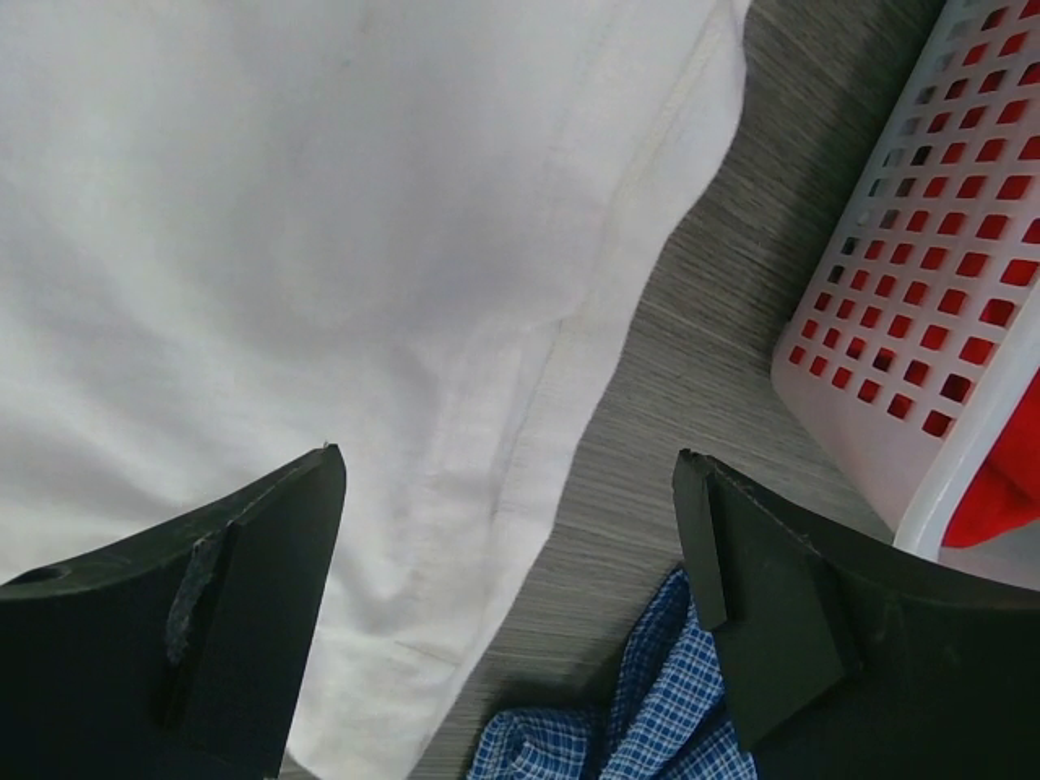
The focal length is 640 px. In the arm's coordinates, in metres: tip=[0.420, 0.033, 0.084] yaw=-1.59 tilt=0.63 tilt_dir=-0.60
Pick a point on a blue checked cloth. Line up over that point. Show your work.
Blue checked cloth: at (667, 730)
Going straight down, the gripper lands at: (437, 376)
Gap right in the image ≈ 0.089 m
Gap up in the image ≈ -0.168 m
Image right, in the arm's axes = (cos(yaw), sin(yaw)) = (cos(-1.59), sin(-1.59)) = (-0.019, -1.000)
Image up, in the arm's axes = (-sin(yaw), cos(yaw)) = (1.000, -0.019)
Move = gap right × image right + gap up × image up = 0.089 × (-0.019, -1.000) + (-0.168) × (1.000, -0.019) = (-0.170, -0.086) m
Target = tip + move = (0.420, 0.033) + (-0.170, -0.086) = (0.250, -0.053) m
Length of the move = √((-0.170)² + (-0.086)²) = 0.191 m
Already lined up (within 0.02 m)? 0.191 ≥ 0.02, so no
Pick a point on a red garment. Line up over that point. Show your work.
Red garment: at (1001, 499)
Going straight down, the gripper lands at: (437, 376)
Gap right in the image ≈ 0.153 m
Gap up in the image ≈ -0.030 m
Image right, in the arm's axes = (cos(yaw), sin(yaw)) = (cos(-1.59), sin(-1.59)) = (-0.019, -1.000)
Image up, in the arm's axes = (-sin(yaw), cos(yaw)) = (1.000, -0.019)
Move = gap right × image right + gap up × image up = 0.153 × (-0.019, -1.000) + (-0.030) × (1.000, -0.019) = (-0.033, -0.152) m
Target = tip + move = (0.420, 0.033) + (-0.033, -0.152) = (0.387, -0.119) m
Length of the move = √((-0.033)² + (-0.152)²) = 0.156 m
Already lined up (within 0.02 m)? 0.156 ≥ 0.02, so no
